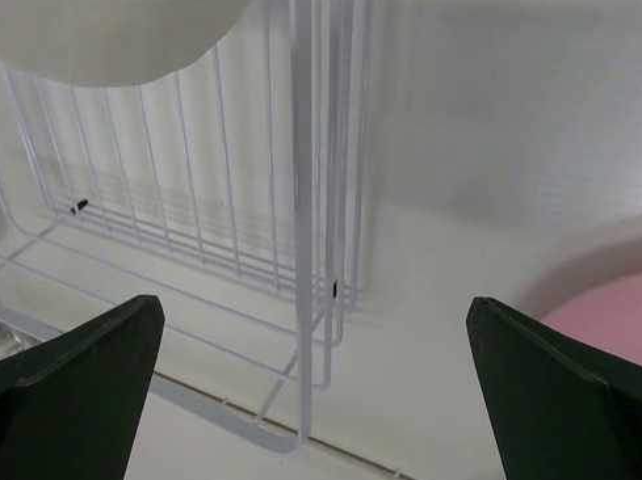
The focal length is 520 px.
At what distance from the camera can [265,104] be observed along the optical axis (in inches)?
11.39

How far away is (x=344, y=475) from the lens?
43.5 cm

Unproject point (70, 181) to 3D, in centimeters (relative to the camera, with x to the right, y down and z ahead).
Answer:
(-20.2, -4.7, 41.3)

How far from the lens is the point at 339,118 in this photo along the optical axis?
27.4 centimetres

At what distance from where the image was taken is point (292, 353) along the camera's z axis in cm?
39.1

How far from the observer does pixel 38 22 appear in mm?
143

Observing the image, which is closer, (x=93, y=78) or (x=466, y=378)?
(x=93, y=78)

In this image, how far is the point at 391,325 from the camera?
33.1 cm

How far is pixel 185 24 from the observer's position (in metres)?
0.182

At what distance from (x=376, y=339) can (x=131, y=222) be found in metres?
0.209

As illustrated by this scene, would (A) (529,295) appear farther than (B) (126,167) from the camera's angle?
No

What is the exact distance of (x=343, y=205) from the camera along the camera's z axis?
0.987 feet

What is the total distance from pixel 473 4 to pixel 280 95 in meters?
0.112

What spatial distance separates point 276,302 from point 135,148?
146 mm

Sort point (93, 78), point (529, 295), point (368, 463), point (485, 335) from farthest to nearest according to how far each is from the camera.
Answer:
point (368, 463), point (529, 295), point (93, 78), point (485, 335)

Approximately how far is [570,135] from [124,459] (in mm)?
212

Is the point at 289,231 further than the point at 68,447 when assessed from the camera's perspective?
Yes

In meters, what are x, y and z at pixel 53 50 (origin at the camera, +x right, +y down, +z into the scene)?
(-0.078, -0.056, 0.149)

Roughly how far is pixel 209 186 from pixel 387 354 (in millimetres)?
163

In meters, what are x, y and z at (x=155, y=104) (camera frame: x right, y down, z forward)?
(-0.106, -0.087, 0.330)

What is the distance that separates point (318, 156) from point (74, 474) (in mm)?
218

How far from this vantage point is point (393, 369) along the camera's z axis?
351mm

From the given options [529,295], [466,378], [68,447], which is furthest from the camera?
[466,378]
